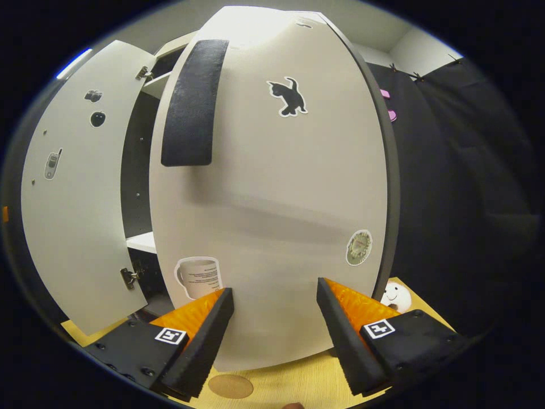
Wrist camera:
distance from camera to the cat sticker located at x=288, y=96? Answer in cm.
Its depth is about 14.4 cm.
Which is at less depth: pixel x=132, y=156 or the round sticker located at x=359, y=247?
Pretty sure it's the round sticker located at x=359, y=247.
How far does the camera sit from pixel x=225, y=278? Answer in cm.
That's 14.4 cm.
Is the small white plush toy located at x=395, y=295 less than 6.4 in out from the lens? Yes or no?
No
